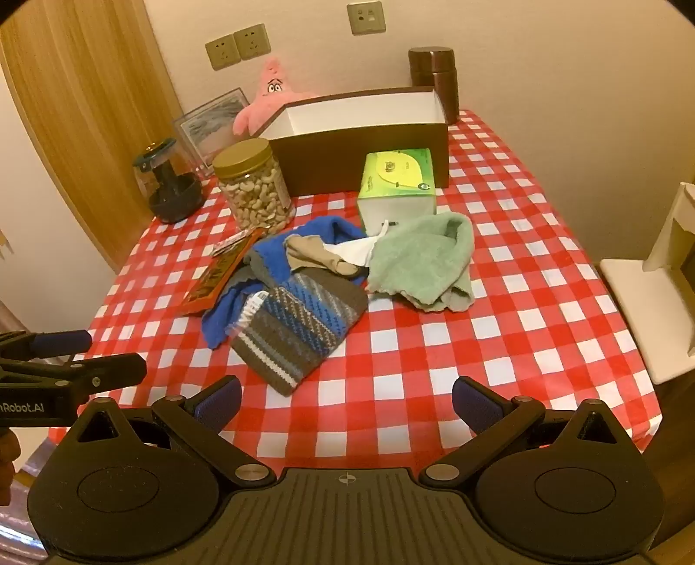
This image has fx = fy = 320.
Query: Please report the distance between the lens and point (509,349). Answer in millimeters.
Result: 299 millimeters from the camera.
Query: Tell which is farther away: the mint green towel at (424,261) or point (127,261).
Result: The more distant is point (127,261).
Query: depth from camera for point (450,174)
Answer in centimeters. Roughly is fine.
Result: Somewhere near 53 centimeters.
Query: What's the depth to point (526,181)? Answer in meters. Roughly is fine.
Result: About 0.48 meters from the camera.
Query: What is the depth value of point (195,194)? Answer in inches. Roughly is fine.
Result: I'd estimate 24 inches.
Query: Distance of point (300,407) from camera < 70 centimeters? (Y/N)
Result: Y
